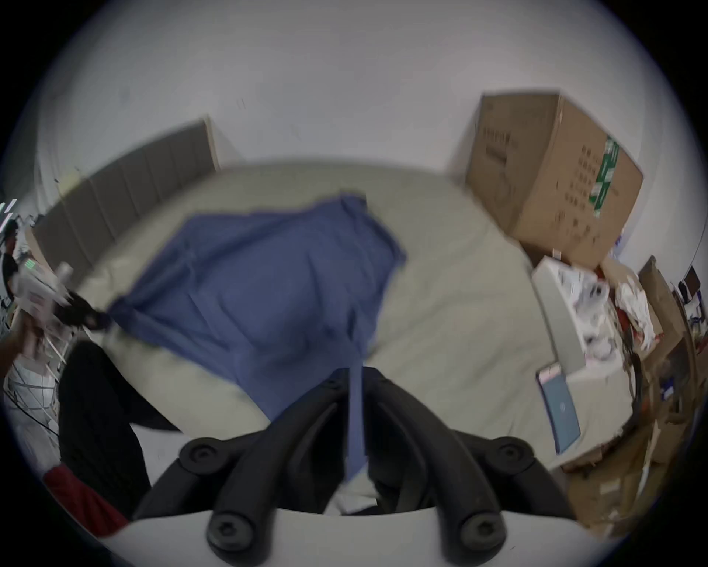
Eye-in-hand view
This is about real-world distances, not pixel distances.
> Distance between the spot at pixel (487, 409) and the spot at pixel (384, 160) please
About 110.3 cm.
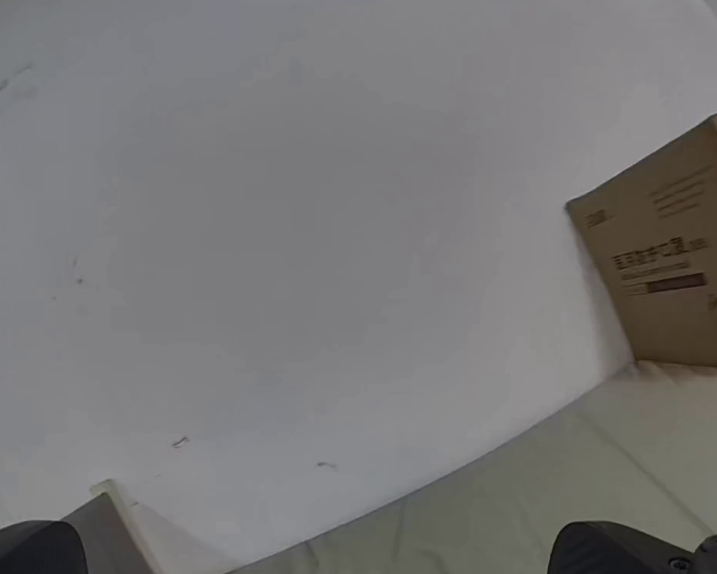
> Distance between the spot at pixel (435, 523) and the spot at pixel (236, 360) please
About 63.1 cm.
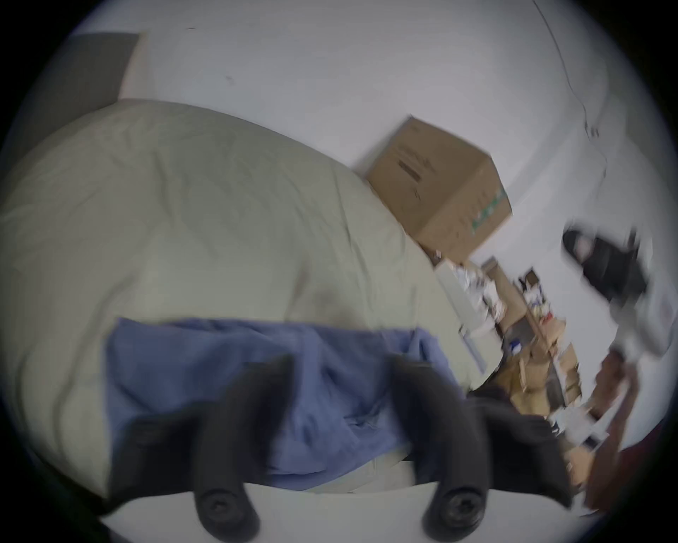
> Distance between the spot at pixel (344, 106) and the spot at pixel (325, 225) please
About 84.2 cm.
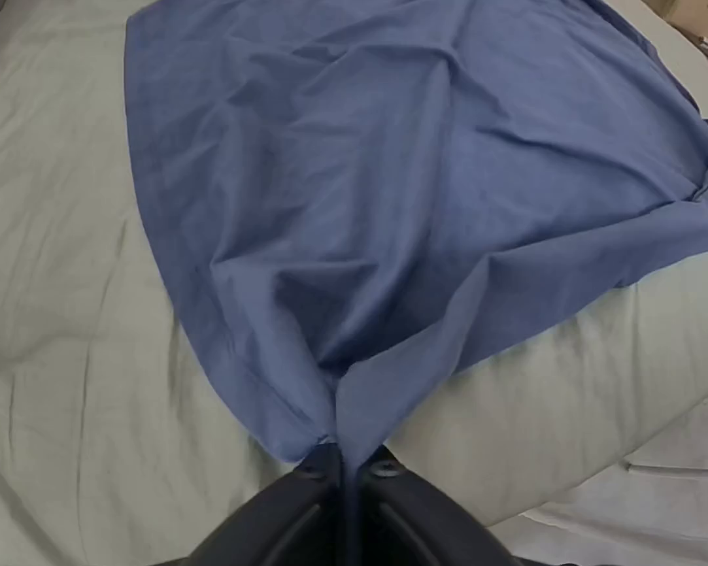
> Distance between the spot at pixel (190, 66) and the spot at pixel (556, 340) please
About 33.0 cm.
